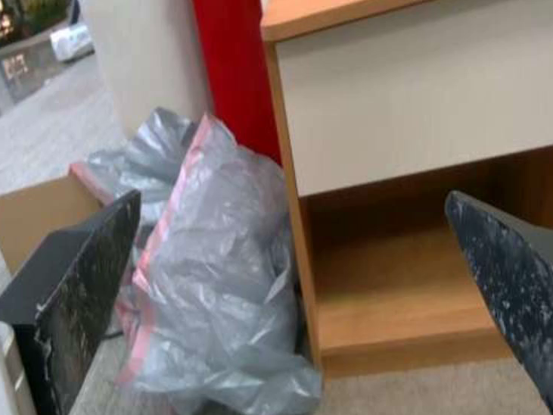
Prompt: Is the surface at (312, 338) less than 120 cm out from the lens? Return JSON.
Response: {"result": true}

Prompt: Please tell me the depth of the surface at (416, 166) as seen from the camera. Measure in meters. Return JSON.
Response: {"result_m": 0.44}

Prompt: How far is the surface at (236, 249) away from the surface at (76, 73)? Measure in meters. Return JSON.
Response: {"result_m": 3.23}

